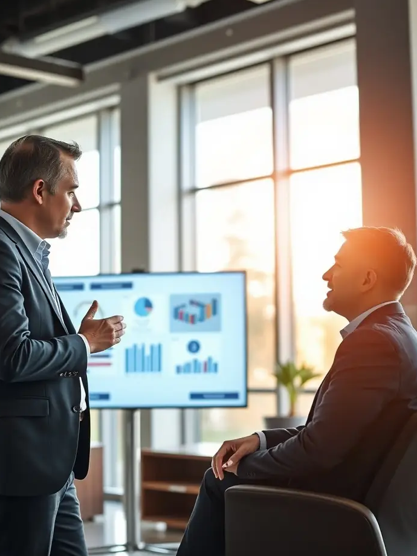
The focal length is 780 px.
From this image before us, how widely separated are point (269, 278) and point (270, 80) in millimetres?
1655

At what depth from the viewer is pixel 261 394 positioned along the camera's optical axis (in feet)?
21.4

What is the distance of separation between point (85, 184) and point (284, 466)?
615 centimetres

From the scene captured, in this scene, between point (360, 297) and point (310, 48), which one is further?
point (310, 48)

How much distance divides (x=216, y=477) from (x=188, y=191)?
4.96 meters

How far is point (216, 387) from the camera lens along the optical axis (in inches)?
184

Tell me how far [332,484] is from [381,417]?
25 centimetres

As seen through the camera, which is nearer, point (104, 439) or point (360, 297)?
point (360, 297)

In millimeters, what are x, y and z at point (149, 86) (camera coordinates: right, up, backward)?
(-529, 1721, -7008)

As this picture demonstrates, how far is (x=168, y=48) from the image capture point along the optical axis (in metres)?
6.90

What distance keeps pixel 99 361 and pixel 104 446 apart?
9.91 feet

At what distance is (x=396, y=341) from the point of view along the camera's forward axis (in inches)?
86.3

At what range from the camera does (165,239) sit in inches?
276

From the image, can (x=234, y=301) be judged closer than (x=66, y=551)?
No

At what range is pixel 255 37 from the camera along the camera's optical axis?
617cm

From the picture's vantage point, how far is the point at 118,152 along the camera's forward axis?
7.62m

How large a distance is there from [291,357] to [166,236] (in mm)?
1607

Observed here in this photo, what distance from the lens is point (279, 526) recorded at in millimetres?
2205

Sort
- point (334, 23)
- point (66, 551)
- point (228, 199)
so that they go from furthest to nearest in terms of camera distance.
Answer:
point (228, 199) > point (334, 23) > point (66, 551)

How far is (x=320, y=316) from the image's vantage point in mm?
6206

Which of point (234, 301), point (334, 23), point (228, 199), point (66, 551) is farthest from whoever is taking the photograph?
point (228, 199)

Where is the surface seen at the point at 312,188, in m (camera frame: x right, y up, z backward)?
(0.83, 0.72, -6.30)

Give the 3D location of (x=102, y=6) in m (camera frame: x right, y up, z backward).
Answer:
(-0.82, 2.09, -6.02)
